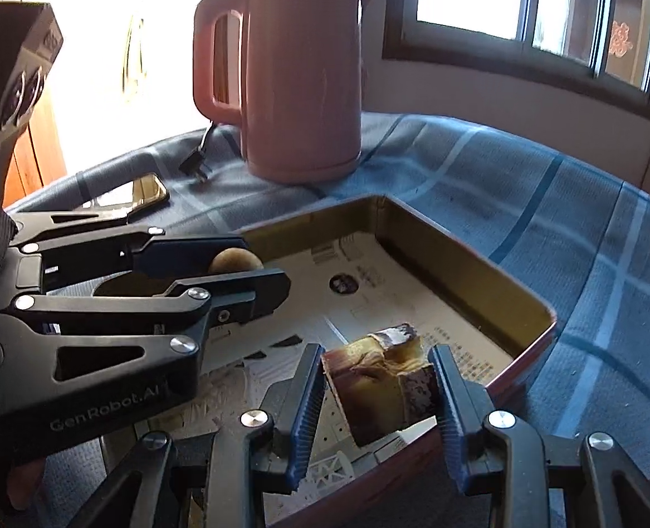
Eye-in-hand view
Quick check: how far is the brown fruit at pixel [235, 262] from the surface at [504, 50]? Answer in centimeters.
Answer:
Around 138.0 cm.
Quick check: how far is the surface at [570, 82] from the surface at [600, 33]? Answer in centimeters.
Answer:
Around 42.0 cm.
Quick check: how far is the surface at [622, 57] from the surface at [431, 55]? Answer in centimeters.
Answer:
Around 132.0 cm.
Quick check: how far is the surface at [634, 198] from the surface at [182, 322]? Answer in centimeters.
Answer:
Around 37.4 cm.
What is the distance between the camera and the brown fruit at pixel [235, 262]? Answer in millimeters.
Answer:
It's about 147 mm away.
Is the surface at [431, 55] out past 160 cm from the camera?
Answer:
no
